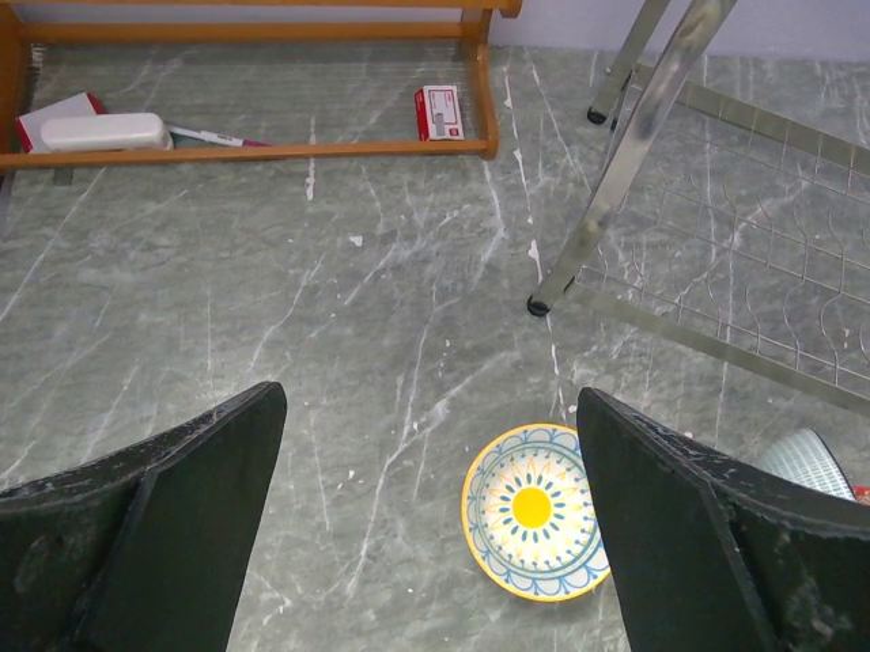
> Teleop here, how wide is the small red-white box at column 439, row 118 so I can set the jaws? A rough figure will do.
about 45 mm
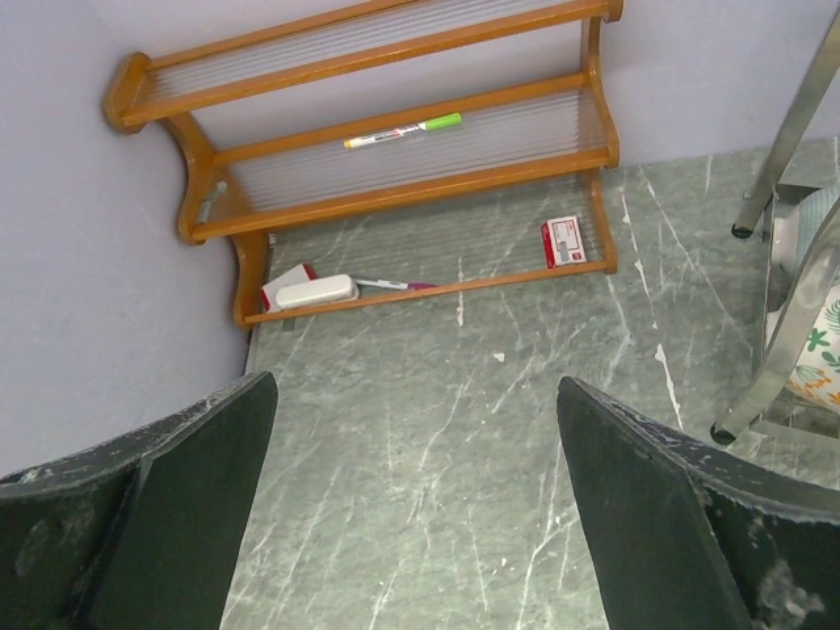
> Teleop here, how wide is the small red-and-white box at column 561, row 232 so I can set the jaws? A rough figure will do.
about 45 mm
